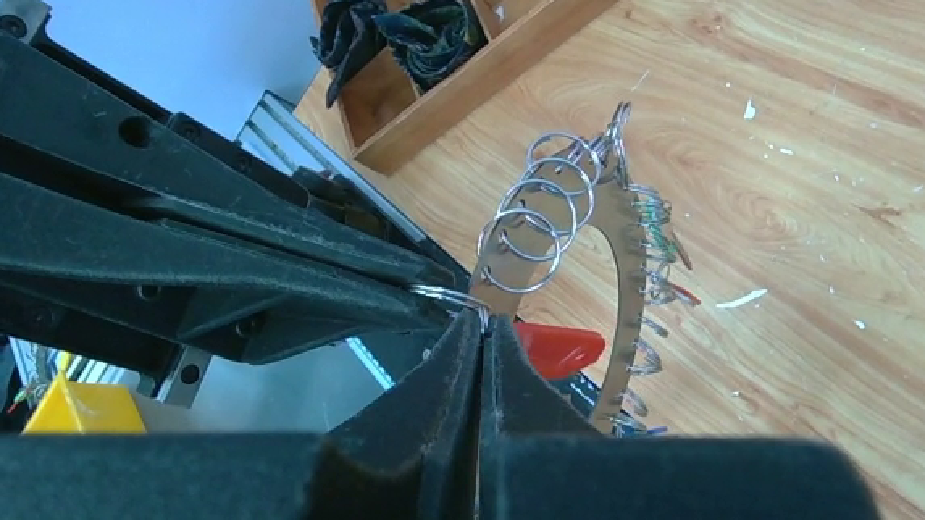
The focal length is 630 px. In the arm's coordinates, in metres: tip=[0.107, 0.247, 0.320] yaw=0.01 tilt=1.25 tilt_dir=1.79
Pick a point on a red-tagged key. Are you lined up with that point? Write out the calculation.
Red-tagged key: pixel (560, 352)
Going straight down, the gripper lands at: (564, 354)
Gap right in the picture: about 0.000 m
Gap up in the picture: about 0.000 m
Picture right, in the arm's axes = (cos(yaw), sin(yaw)) = (cos(0.01), sin(0.01)) = (1.000, 0.010)
Picture up, in the arm's axes = (-sin(yaw), cos(yaw)) = (-0.010, 1.000)
Move = gap right * picture right + gap up * picture up = 0.000 * (1.000, 0.010) + 0.000 * (-0.010, 1.000) = (0.000, 0.000) m
Goal = tip + move = (0.107, 0.247) + (0.000, 0.000) = (0.107, 0.247) m
Distance to move = sqrt(0.000^2 + 0.000^2) = 0.000 m
Lined up (within 0.02 m)? 0.000 < 0.02, so yes
